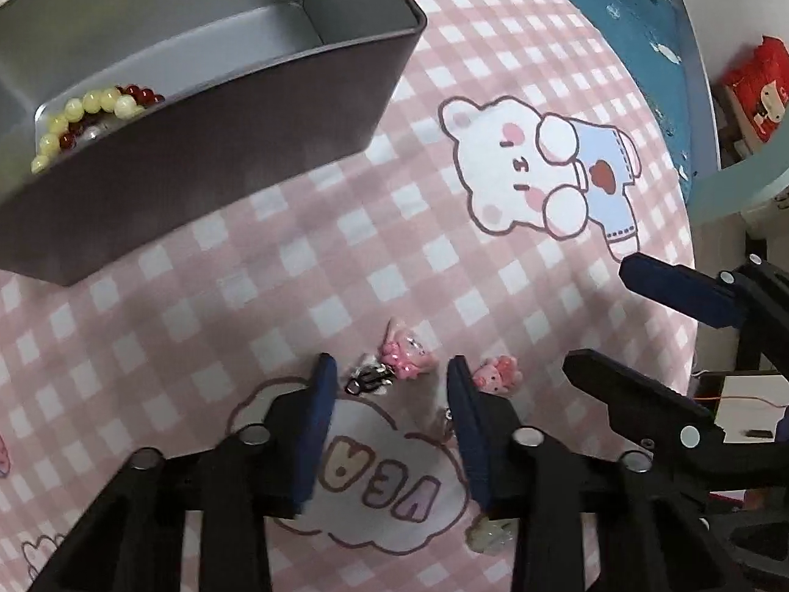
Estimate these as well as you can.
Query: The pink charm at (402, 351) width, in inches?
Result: The pink charm at (402, 351) has a width of 0.5 in.
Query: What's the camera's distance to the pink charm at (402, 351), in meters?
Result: The pink charm at (402, 351) appears at a camera distance of 0.134 m.
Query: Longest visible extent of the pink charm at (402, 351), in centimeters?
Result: Taking its longest dimension, the pink charm at (402, 351) measures about 2.0 cm.
